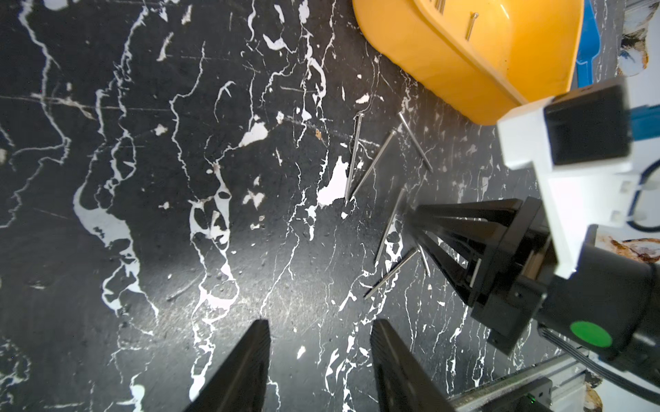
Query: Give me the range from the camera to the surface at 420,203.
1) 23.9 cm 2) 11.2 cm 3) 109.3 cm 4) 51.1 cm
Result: 1
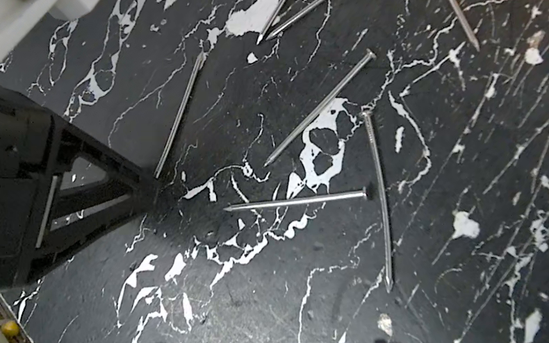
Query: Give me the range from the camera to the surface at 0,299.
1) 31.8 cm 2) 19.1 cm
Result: 1
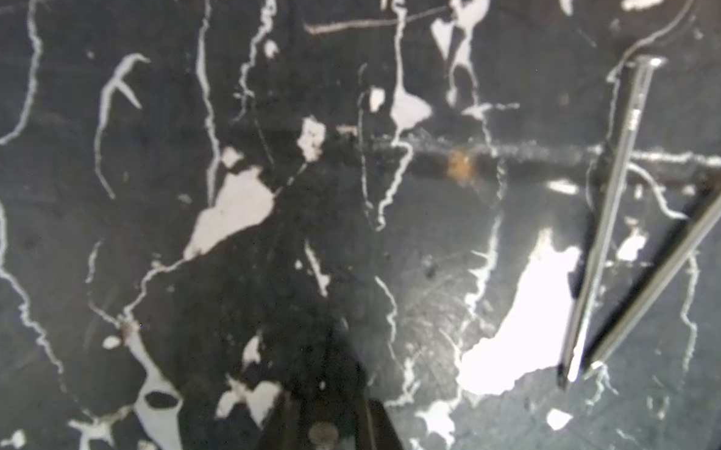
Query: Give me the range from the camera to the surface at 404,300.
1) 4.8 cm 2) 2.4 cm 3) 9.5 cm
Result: 3
